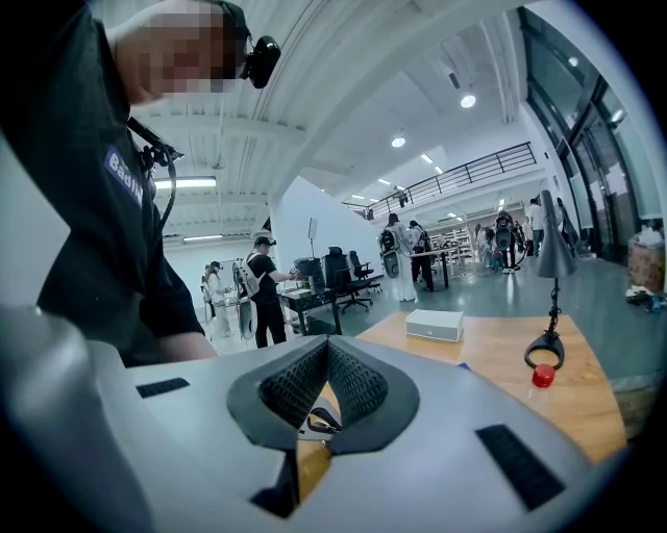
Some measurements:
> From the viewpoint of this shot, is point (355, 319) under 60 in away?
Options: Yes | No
No
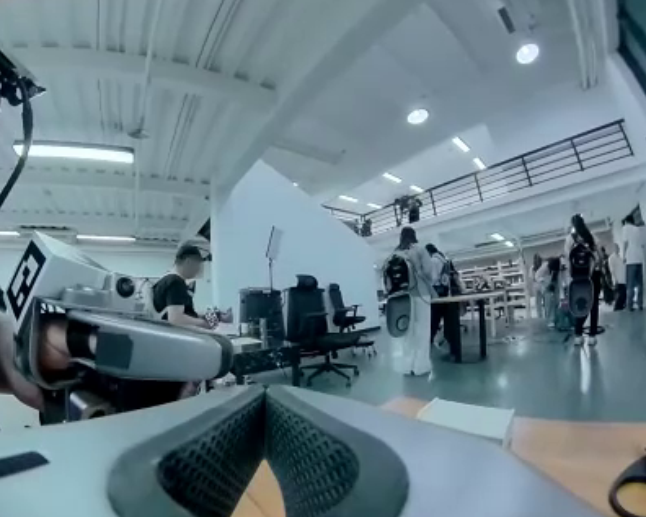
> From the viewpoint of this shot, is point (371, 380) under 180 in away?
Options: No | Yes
Yes
